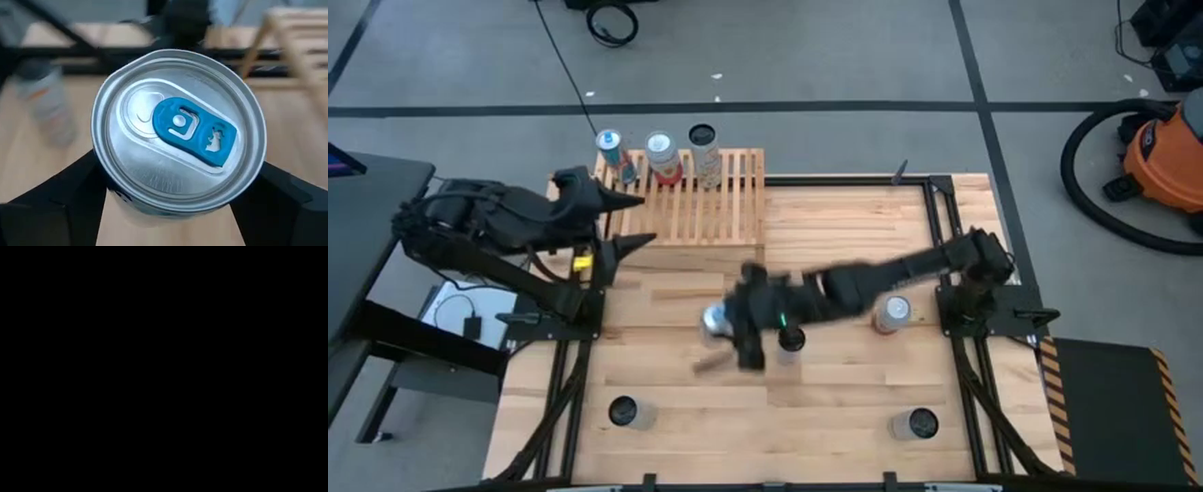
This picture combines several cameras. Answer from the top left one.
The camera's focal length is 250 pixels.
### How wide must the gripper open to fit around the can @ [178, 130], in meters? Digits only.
0.054

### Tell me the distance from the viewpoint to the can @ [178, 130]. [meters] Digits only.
0.075

